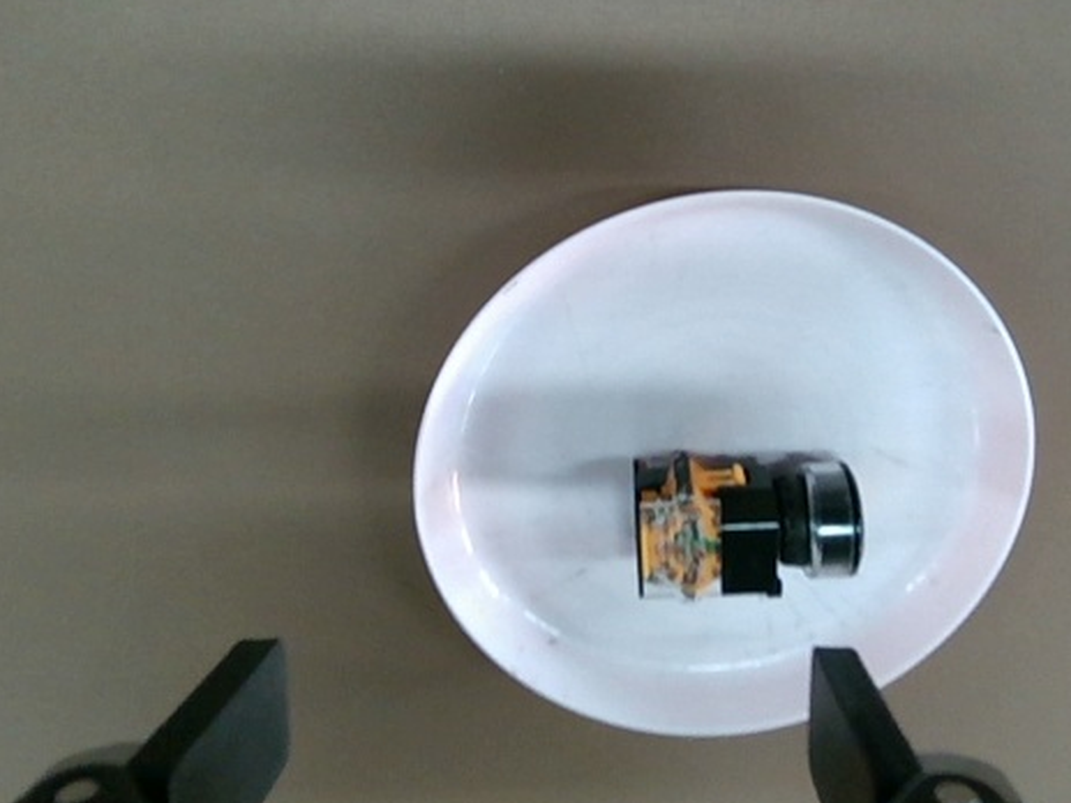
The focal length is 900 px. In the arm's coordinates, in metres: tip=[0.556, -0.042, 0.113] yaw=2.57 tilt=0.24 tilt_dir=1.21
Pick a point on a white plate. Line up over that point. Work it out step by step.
White plate: at (709, 321)
Spot straight below the gripper: (556, 411)
Offset right in the image: about 0.046 m
Offset up in the image: about 0.028 m
Image right, in the arm's axes = (cos(yaw), sin(yaw)) = (cos(2.57), sin(2.57)) = (-0.841, 0.541)
Image up, in the arm's axes = (-sin(yaw), cos(yaw)) = (-0.541, -0.841)
Move = offset right * image right + offset up * image up = 0.046 * (-0.841, 0.541) + 0.028 * (-0.541, -0.841) = (-0.054, 0.001) m
New position = tip + move = (0.556, -0.042) + (-0.054, 0.001) = (0.502, -0.041) m
Length of the move = sqrt((-0.054)^2 + 0.001^2) = 0.054 m
Already lined up (within 0.02 m)? 0.054 >= 0.02, so no
